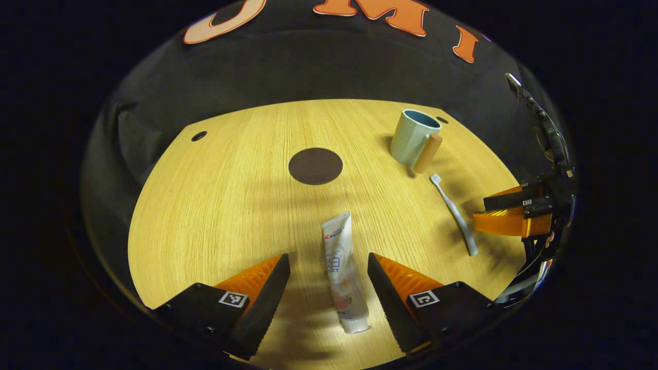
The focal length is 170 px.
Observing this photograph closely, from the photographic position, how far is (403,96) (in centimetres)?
55.3

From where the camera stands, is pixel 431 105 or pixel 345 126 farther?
pixel 431 105

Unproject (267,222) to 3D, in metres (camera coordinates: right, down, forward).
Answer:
(-0.084, 0.050, 0.211)

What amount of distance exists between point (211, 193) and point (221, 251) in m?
0.12

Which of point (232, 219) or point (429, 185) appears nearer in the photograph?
point (232, 219)

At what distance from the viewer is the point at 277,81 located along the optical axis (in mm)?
425

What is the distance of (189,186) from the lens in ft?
0.81

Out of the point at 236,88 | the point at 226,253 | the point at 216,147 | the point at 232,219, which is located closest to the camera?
the point at 226,253

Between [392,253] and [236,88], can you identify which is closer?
[392,253]

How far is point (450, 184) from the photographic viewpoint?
10.57 inches

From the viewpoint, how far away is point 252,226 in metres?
0.21

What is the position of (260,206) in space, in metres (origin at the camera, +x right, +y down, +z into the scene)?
(-0.099, 0.026, 0.227)

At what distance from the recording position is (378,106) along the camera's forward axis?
49.5cm

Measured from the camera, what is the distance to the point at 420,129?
225 millimetres

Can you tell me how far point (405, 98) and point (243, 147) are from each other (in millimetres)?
679

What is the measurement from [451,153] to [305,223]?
42.0cm

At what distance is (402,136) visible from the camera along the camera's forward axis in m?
0.27

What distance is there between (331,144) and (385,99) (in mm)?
466

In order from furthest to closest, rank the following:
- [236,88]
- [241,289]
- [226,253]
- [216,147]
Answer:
[236,88], [216,147], [226,253], [241,289]

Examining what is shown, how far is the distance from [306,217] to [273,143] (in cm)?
20.7

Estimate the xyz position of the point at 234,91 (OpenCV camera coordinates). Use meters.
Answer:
(-0.329, -0.393, 0.405)

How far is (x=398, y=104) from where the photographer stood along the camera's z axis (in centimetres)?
54.4

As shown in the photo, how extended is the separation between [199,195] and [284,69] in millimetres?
491
